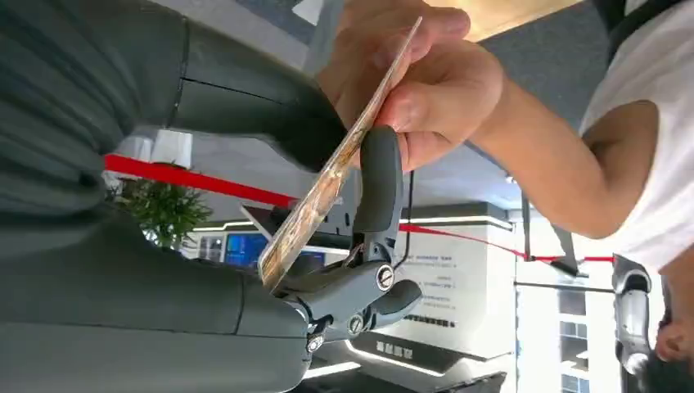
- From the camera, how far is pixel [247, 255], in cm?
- around 605.2 cm
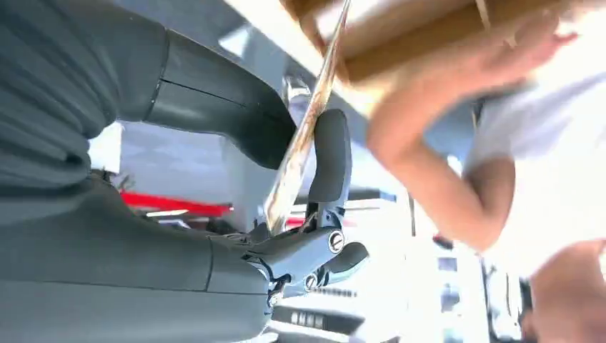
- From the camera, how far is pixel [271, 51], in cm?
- around 147.0 cm
